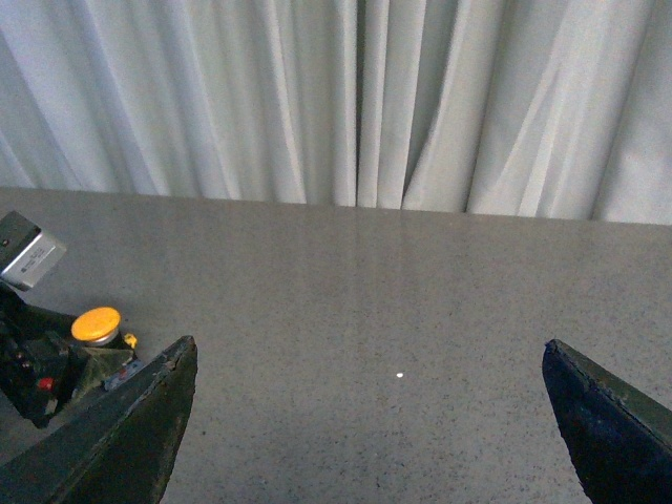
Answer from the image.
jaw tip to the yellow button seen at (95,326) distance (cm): 32
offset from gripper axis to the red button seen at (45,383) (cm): left 22, then down 16
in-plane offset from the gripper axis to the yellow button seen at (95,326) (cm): left 21, then down 15
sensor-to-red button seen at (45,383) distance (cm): 30
